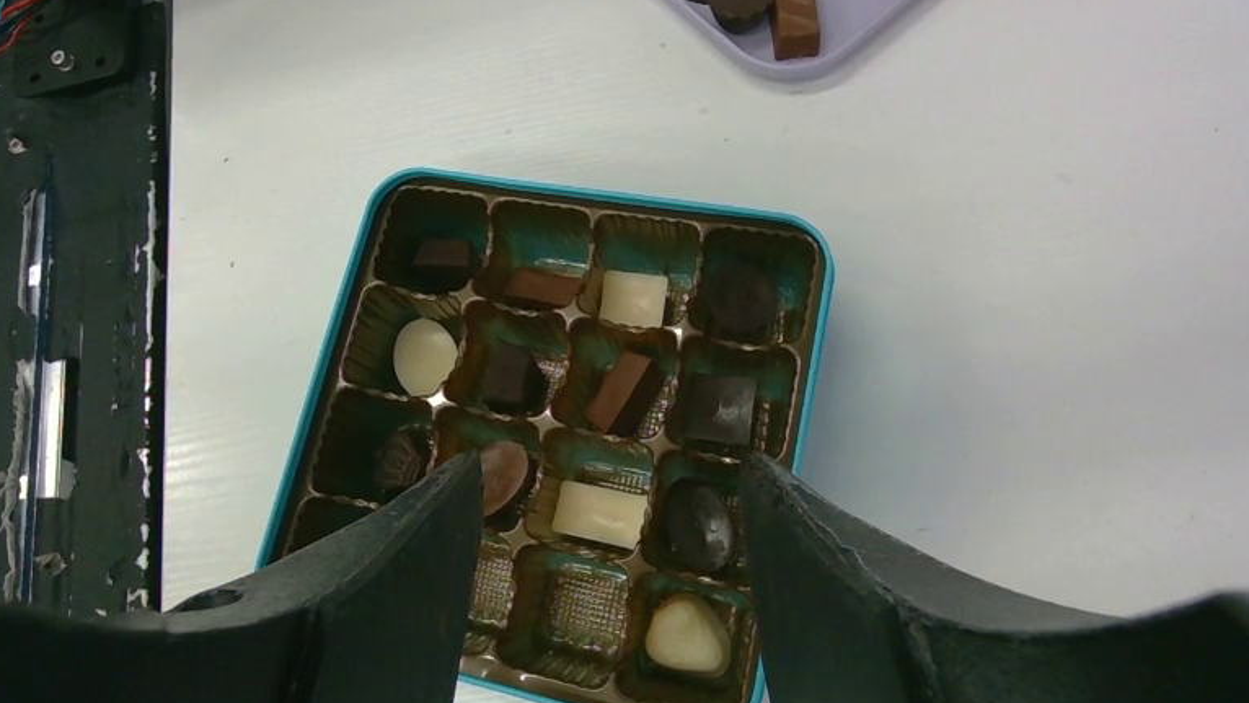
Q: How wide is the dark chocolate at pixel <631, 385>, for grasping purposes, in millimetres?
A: 22
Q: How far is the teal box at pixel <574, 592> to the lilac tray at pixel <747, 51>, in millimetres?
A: 259
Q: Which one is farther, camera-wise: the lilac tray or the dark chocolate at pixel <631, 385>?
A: lilac tray
